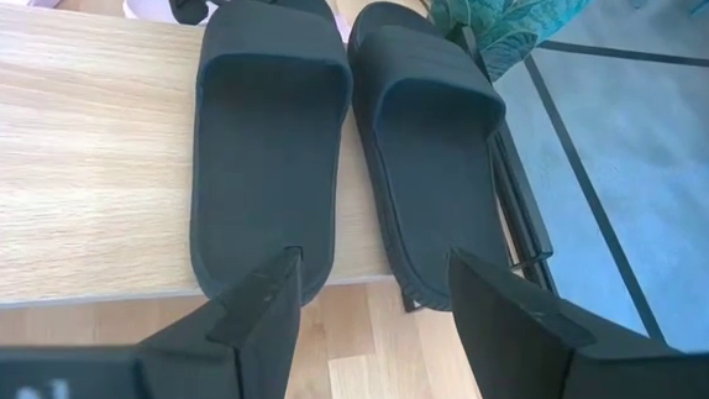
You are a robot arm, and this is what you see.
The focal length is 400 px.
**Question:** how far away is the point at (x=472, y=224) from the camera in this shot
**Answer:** 248 mm, roughly.

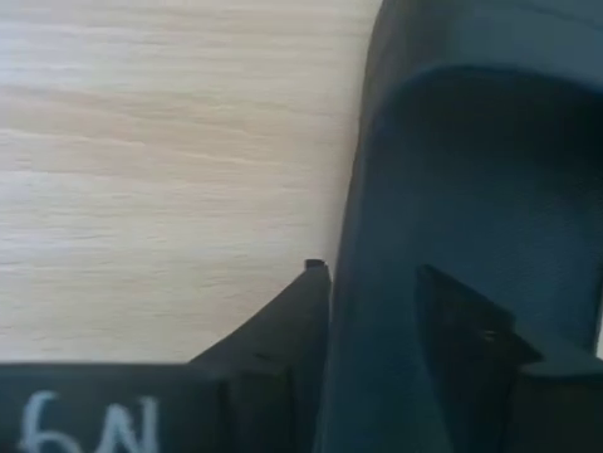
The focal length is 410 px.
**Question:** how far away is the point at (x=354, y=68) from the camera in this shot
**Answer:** 163 mm, roughly.

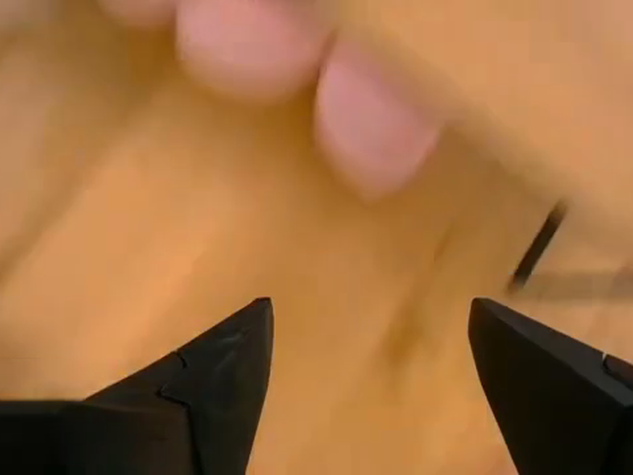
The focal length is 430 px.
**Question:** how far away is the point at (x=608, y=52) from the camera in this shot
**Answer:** 207 mm, roughly.

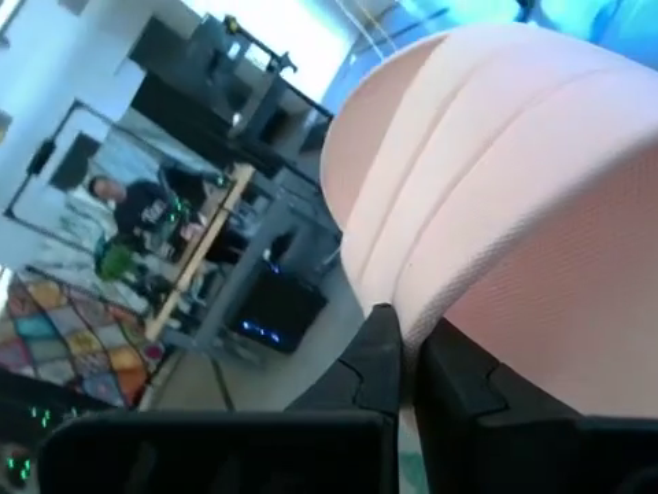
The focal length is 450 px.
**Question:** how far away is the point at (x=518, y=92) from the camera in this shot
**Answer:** 99 mm, roughly.

